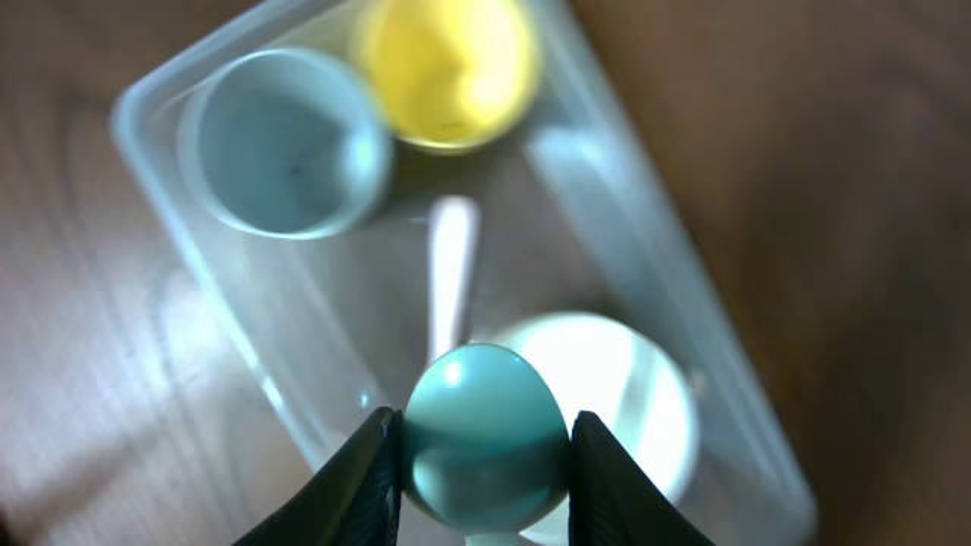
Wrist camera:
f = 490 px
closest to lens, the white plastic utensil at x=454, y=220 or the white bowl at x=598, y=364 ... the white bowl
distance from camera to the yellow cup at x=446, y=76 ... 25.1 cm
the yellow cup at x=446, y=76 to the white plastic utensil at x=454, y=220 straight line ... 8.9 cm
